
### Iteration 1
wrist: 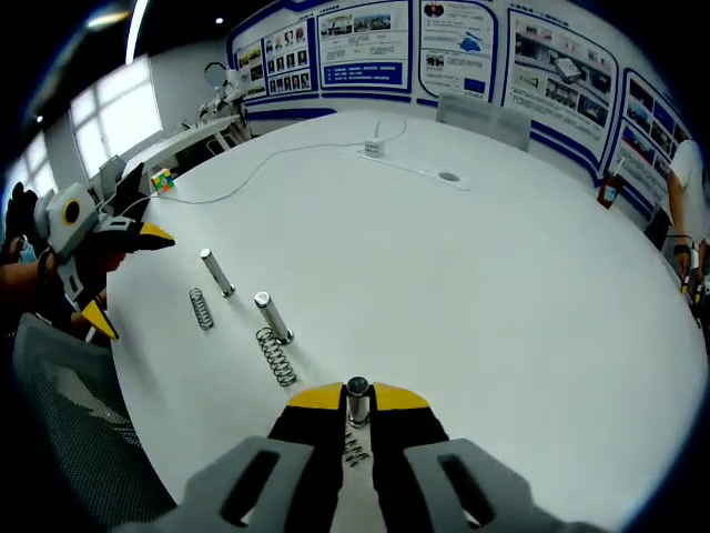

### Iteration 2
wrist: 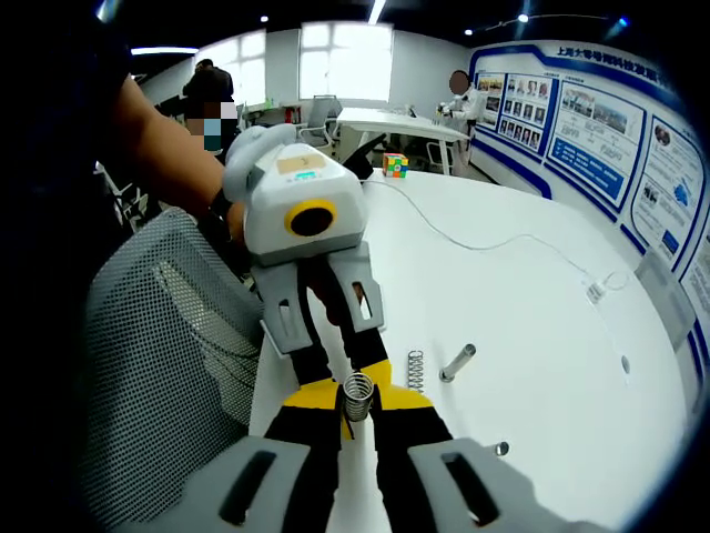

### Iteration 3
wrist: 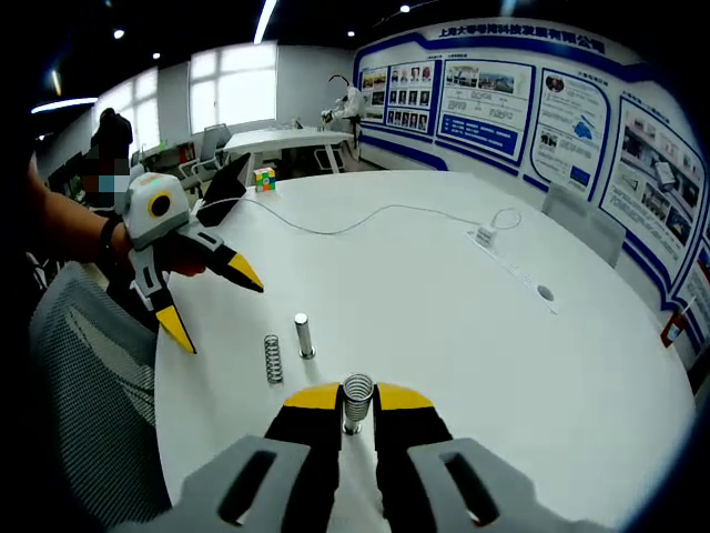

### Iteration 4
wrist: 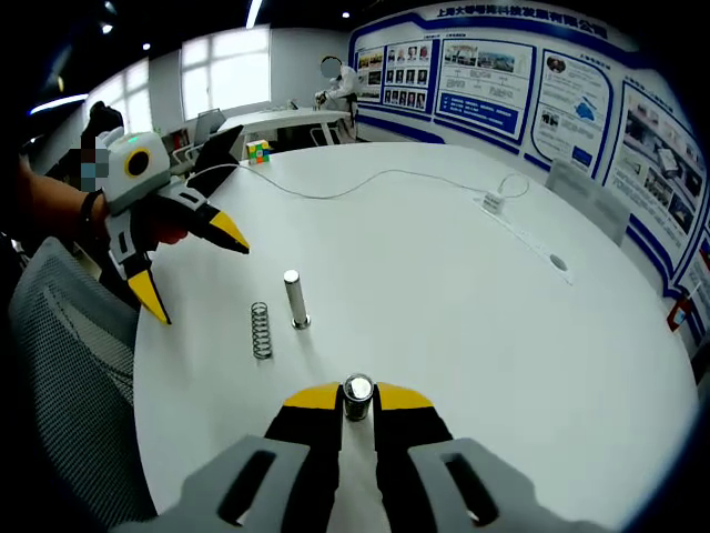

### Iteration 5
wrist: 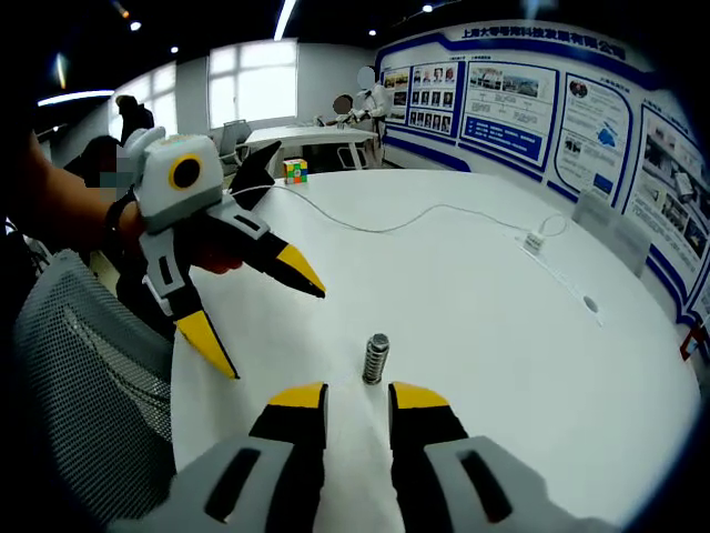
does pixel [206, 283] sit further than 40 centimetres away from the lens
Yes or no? No.
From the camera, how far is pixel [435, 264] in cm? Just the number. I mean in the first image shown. 24.5
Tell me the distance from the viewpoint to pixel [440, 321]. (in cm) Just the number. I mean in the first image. 19.9
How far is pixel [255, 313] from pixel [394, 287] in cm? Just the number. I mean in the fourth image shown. 13.8
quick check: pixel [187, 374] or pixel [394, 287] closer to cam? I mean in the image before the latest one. pixel [187, 374]
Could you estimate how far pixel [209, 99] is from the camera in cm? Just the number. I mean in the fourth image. 256.5
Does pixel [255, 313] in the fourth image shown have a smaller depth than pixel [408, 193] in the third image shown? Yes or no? Yes.
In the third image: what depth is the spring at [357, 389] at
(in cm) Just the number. 11.6
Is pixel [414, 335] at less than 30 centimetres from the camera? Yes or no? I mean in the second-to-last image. Yes.
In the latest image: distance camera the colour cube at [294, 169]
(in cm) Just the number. 55.7
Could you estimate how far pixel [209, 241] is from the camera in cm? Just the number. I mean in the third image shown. 21.7
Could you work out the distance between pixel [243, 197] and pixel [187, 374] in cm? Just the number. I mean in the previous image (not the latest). 33.3
